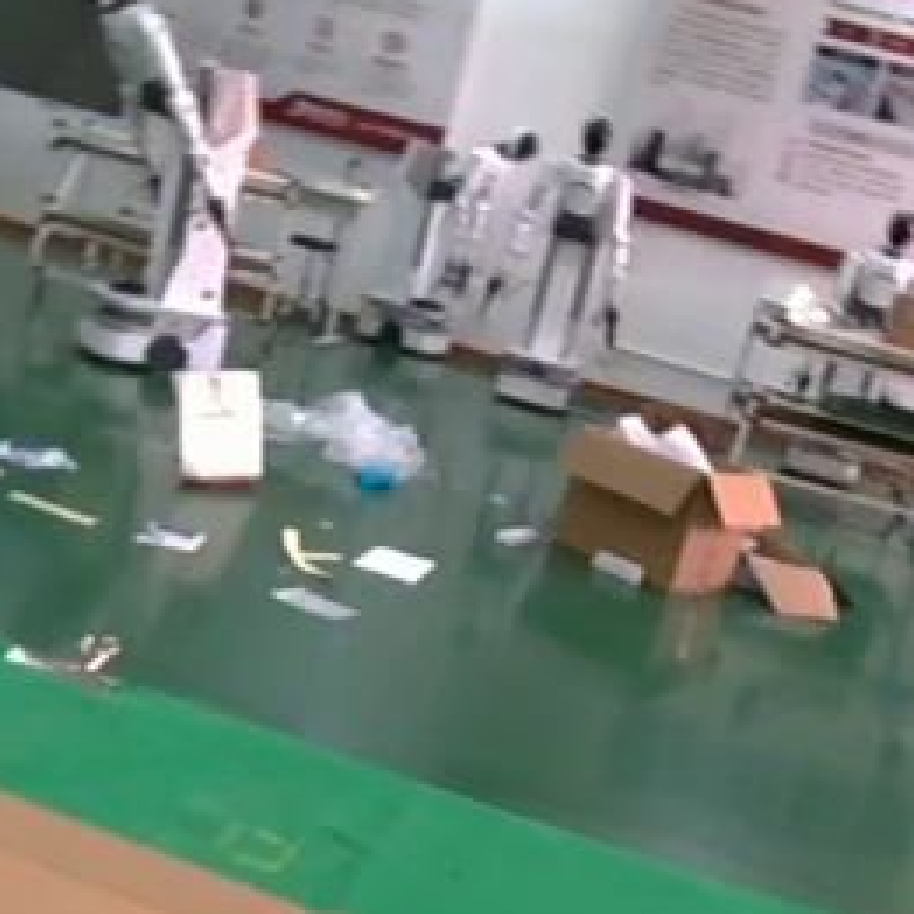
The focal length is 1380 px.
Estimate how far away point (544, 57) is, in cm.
612.6
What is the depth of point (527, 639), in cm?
366.3
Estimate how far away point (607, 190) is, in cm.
602.0
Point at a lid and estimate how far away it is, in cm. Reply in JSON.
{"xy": [1, 894], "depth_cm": 59.1}
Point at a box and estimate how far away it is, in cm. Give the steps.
Pixel: (677, 520)
Edges: (568, 490), (742, 541)
Size in the image = √((742 − 568)² + (541 − 490)²) = 181 px
Real size ≈ 58.4 cm
Distance = focal length × real size ÷ size in the image = 1380 × 58.4 ÷ 181 = 445.3 cm
